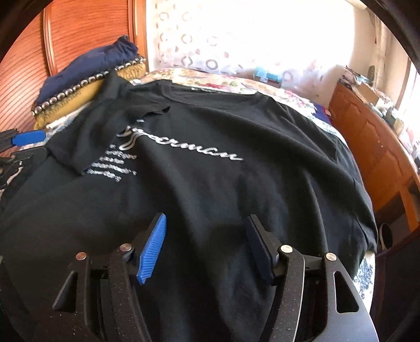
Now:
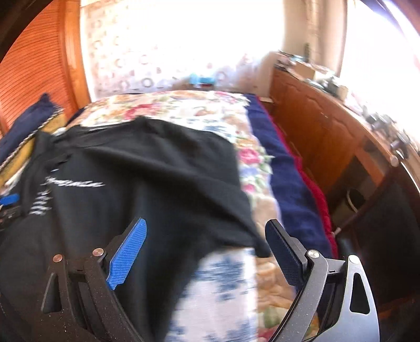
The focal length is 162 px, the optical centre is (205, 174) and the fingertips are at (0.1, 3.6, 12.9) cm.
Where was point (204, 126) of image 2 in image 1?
[324, 128]
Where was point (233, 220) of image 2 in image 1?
[366, 220]
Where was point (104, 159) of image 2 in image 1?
[230, 126]
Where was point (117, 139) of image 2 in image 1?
[237, 109]
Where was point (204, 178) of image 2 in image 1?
[352, 177]
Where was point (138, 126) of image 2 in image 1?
[263, 103]
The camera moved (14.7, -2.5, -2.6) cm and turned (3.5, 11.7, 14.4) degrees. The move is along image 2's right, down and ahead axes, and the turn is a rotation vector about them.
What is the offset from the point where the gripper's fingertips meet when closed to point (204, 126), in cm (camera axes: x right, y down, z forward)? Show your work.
Match in image 1: (324, 128)
Lens distortion: too large to triangulate
Depth ≈ 31.2 cm
Right of the camera ≈ -0.3 cm
Down from the camera ≈ -9.5 cm
From the fingertips = (right, down, depth) - fingertips = (-0.3, -9.5, 31.2) - (0.1, 3.6, 12.9) = (-0.4, -13.1, 18.3) cm
Is that point where the fingertips would close? no
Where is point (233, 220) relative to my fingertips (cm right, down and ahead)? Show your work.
Match in image 1: (366, 220)
Lens distortion: too large to triangulate
Depth ≈ 16.6 cm
Right of the camera = (x - centre x) · depth / focal length = (233 - 205) · 16.6 / 162 = 2.9 cm
Down from the camera = (y - centre y) · depth / focal length = (220 - 174) · 16.6 / 162 = 4.7 cm
From the fingertips = (right, down, depth) - fingertips = (2.9, 4.7, 16.6) - (0.1, 3.6, 12.9) = (2.8, 1.1, 3.7) cm
Is that point where the fingertips would close? no
